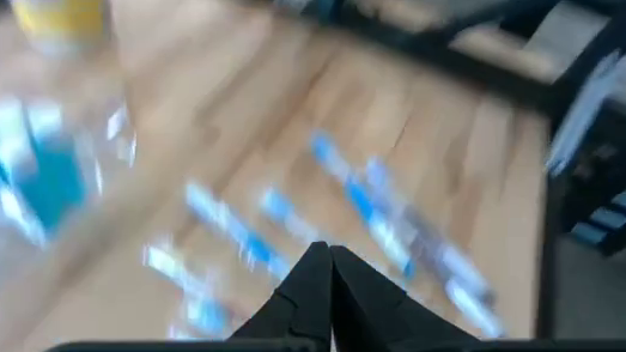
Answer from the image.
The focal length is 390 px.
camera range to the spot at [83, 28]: 47 centimeters
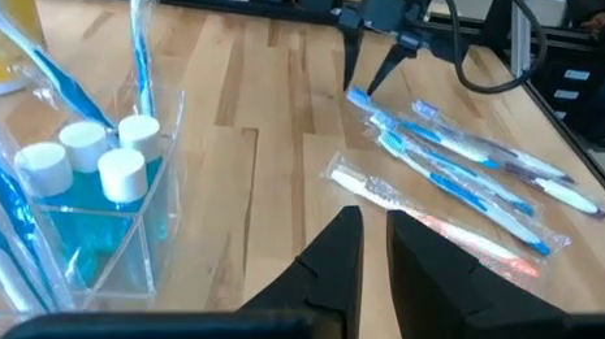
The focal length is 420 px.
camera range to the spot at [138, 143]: 24 centimeters
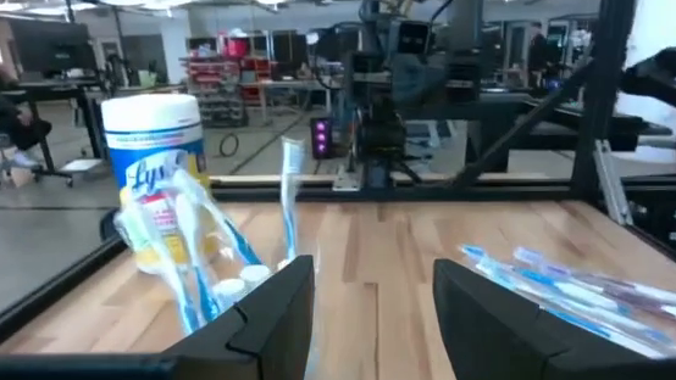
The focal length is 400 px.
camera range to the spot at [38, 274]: 211 centimeters
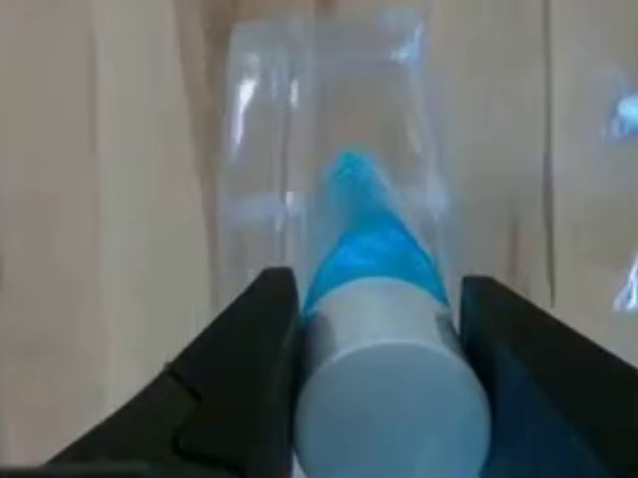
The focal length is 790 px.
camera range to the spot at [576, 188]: 29 centimeters
